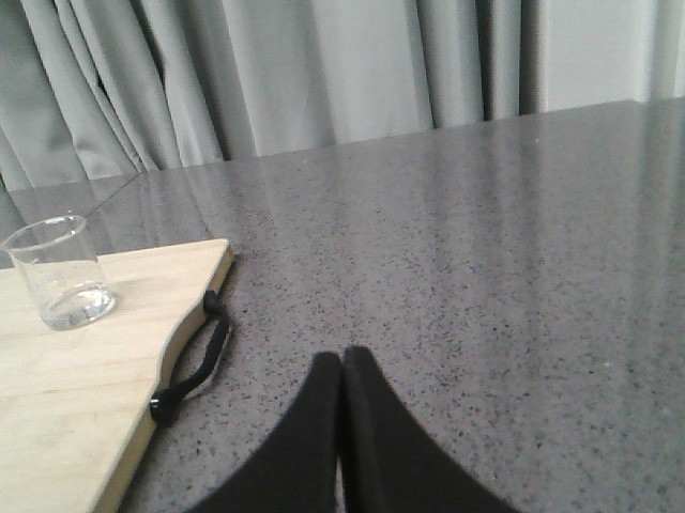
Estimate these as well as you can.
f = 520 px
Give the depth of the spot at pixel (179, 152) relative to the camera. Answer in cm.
74.6cm

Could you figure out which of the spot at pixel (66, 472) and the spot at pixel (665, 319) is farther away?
The spot at pixel (665, 319)

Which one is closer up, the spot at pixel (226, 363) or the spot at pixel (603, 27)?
The spot at pixel (226, 363)

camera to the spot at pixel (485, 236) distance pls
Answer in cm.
40.0cm

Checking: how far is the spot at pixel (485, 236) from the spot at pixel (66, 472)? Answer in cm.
30.3cm

